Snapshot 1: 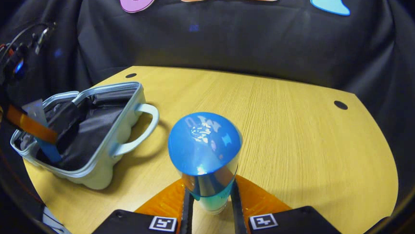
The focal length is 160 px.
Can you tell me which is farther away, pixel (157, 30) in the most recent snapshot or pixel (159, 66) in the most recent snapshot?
pixel (159, 66) in the most recent snapshot
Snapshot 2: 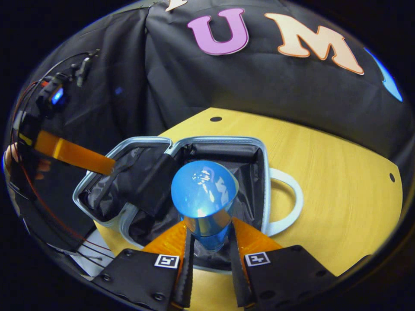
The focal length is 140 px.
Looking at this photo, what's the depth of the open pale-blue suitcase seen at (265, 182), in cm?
22.9
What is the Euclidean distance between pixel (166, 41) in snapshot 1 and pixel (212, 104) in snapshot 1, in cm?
42.1
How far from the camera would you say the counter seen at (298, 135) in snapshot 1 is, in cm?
30.7
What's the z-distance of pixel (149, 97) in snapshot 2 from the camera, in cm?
75.9
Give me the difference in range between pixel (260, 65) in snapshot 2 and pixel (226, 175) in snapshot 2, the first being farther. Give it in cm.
33.2
